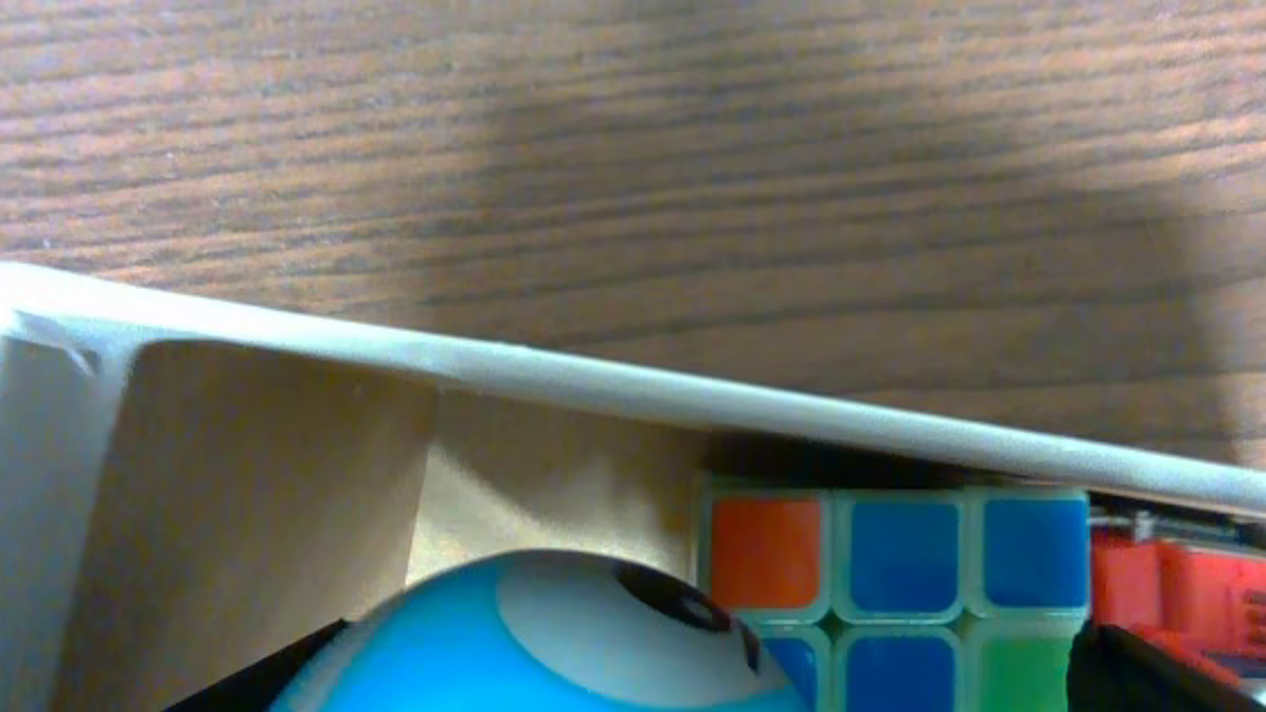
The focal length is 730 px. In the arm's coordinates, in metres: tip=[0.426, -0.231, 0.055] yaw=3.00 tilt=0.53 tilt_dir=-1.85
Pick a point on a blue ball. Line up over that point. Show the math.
Blue ball: pixel (548, 683)
Spot straight below the gripper: (709, 665)
Gap right in the image ≈ -0.016 m
Gap up in the image ≈ 0.007 m (measured in the arm's xy plane; from this camera angle, the point appears below the landing spot)
Image right, in the arm's axes = (cos(yaw), sin(yaw)) = (cos(3.00), sin(3.00)) = (-0.990, 0.141)
Image up, in the arm's axes = (-sin(yaw), cos(yaw)) = (-0.141, -0.990)
Move = gap right × image right + gap up × image up = -0.016 × (-0.990, 0.141) + 0.007 × (-0.141, -0.990) = (0.015, -0.009) m
Goal = tip + move = (0.426, -0.231) + (0.015, -0.009) = (0.441, -0.240) m
Distance to move = √(0.015² + (-0.009)²) = 0.017 m
Lined up already (within 0.02 m)? 0.017 < 0.02, so yes
